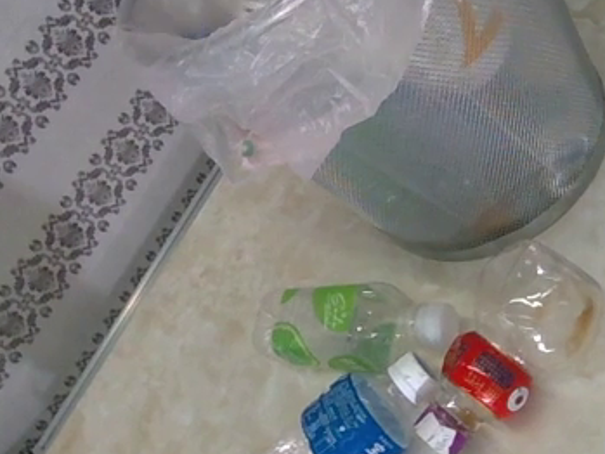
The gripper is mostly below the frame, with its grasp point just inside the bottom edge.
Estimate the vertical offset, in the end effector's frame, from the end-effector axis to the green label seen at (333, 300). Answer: 22.4 cm down
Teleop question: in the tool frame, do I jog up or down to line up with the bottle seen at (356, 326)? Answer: down
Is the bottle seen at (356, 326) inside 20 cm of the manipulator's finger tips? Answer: no
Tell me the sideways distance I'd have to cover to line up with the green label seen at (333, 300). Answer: 1.7 cm to the right
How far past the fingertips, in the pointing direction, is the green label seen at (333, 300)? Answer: 34.9 cm
